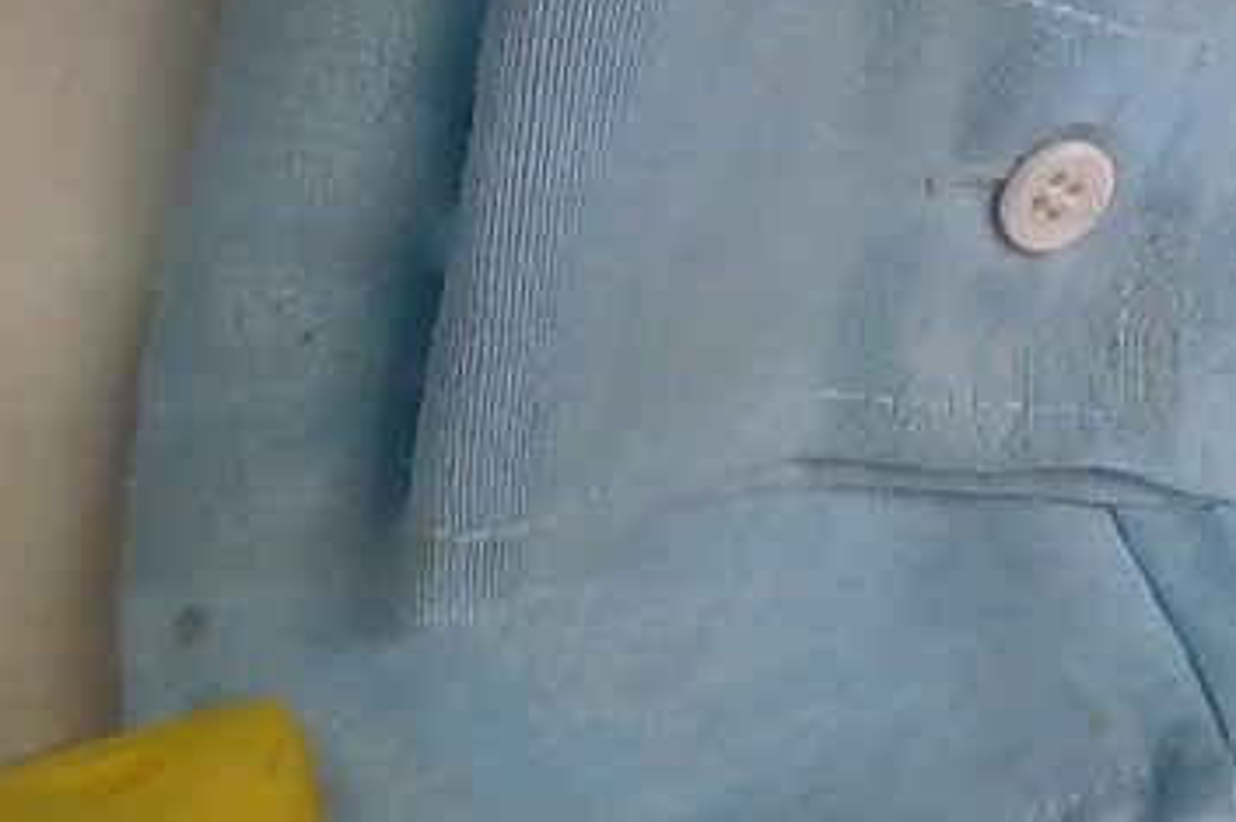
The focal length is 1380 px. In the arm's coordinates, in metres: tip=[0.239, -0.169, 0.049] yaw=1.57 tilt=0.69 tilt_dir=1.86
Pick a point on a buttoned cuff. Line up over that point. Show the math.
Buttoned cuff: at (1055, 194)
Spot straight below the gripper: (632, 618)
Gap right in the image: about 0.039 m
Gap up in the image: about 0.031 m
Image right, in the arm's axes = (cos(yaw), sin(yaw)) = (cos(1.57), sin(1.57)) = (0.001, 1.000)
Image up, in the arm's axes = (-sin(yaw), cos(yaw)) = (-1.000, 0.001)
Move = gap right * image right + gap up * image up = 0.039 * (0.001, 1.000) + 0.031 * (-1.000, 0.001) = (-0.031, 0.039) m
New position = tip + move = (0.239, -0.169) + (-0.031, 0.039) = (0.208, -0.130) m
Distance to move = sqrt((-0.031)^2 + 0.039^2) = 0.050 m
Lined up already (within 0.02 m)? 0.050 >= 0.02, so no
